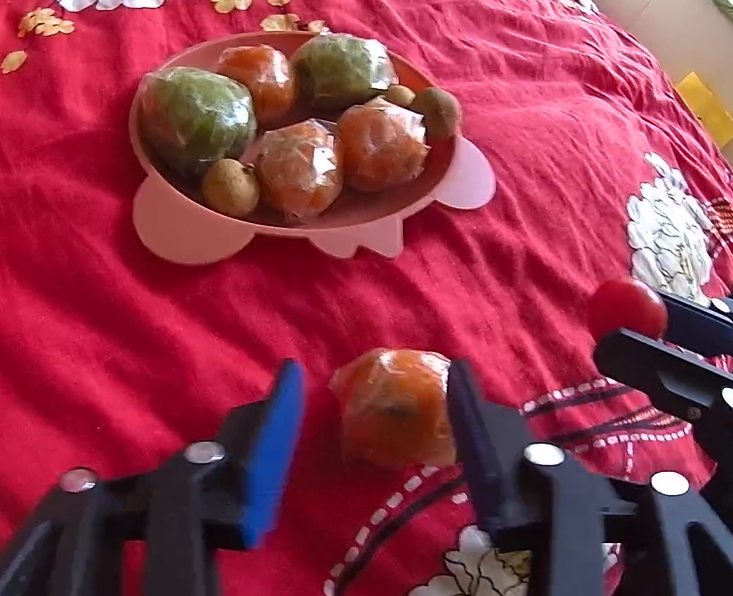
**Question:** Check whether the distance from the camera to the spot at (x=41, y=226) is below 60 mm. Reply YES or NO.
**Answer:** NO

**Question:** From the camera, how far is the spot at (x=454, y=384) (millimeters)? A rough figure will do. Digits only.
**Answer:** 108

**Question:** How far is the spot at (x=364, y=437) from the spot at (x=189, y=295) (millimeters)? A rough figure will do. Digits only.
**Answer:** 77

**Question:** please estimate depth for the spot at (x=364, y=437)
Give it in millimeters. A rough figure will do. Digits only.
**Answer:** 131

**Question:** Need depth of the spot at (x=189, y=295) from the camera. Give it in millimeters. A rough figure will do. Digits only.
**Answer:** 144

**Question:** Give me the range from the camera to the spot at (x=695, y=205). Give it in millimeters. A rough figure will do. Digits only.
**Answer:** 311

